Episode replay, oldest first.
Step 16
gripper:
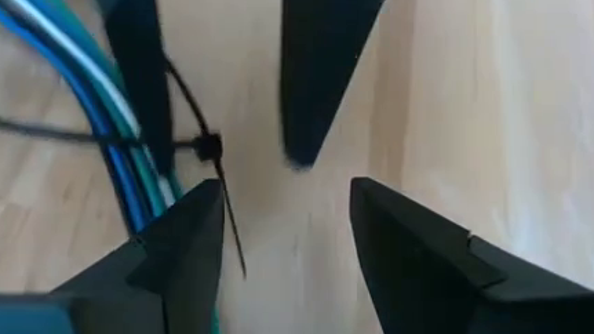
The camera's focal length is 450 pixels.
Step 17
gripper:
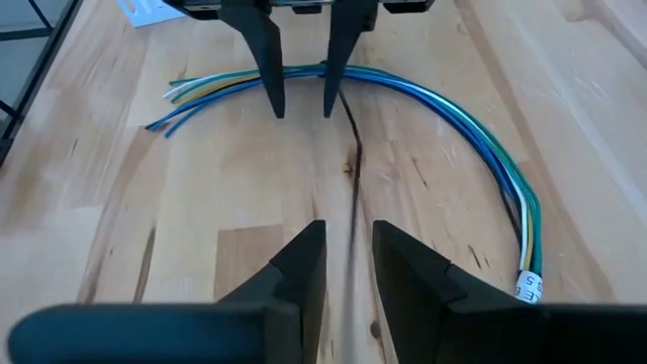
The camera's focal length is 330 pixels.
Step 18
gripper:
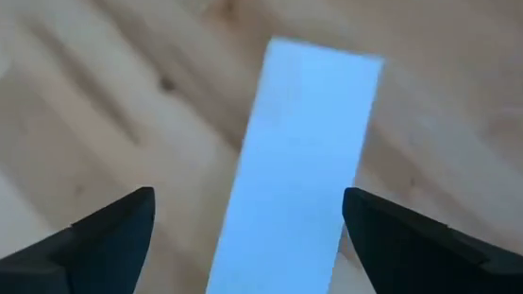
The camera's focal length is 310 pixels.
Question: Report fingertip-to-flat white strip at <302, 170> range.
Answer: 4.1 cm

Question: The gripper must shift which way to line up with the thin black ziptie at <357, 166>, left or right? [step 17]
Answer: right

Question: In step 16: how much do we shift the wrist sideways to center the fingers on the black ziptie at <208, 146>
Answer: left: 2.1 cm

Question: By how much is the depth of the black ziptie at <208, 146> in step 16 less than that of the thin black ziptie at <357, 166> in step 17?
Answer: 10.4 cm

